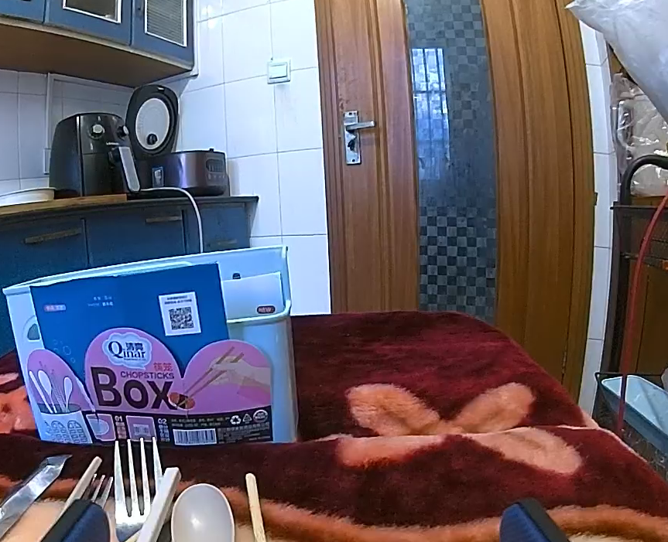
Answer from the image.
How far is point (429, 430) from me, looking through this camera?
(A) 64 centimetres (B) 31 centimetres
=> B
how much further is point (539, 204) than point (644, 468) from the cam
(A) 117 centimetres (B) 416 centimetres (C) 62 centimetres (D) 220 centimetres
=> A
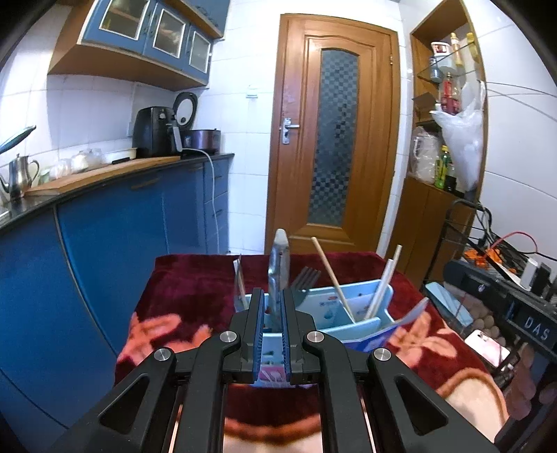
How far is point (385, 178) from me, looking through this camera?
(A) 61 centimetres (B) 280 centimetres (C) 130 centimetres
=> C
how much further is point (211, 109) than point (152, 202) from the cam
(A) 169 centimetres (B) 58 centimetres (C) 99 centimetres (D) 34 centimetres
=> B
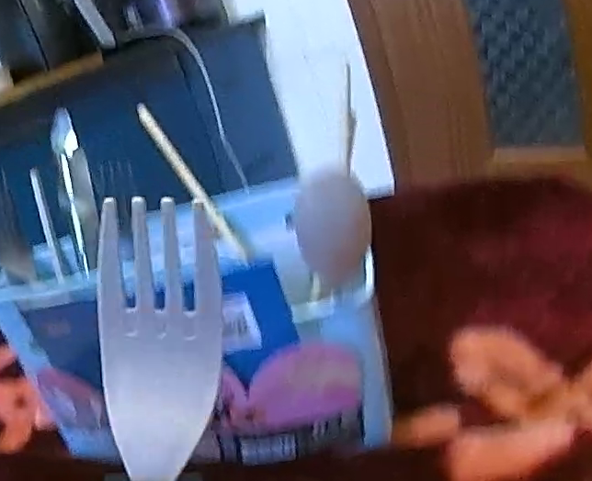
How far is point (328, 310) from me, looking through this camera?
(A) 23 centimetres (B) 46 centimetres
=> A
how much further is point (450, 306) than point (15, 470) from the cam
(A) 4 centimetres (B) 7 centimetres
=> B
